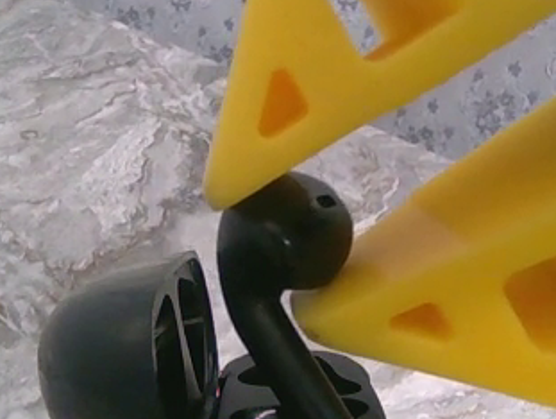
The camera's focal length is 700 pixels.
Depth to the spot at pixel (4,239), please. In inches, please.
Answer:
16.8 in
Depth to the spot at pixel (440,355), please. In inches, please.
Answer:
2.9 in
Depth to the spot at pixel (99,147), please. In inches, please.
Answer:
20.9 in
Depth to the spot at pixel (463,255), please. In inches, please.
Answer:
2.7 in
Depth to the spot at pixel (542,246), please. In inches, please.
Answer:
2.6 in
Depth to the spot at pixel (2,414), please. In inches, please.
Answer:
13.0 in
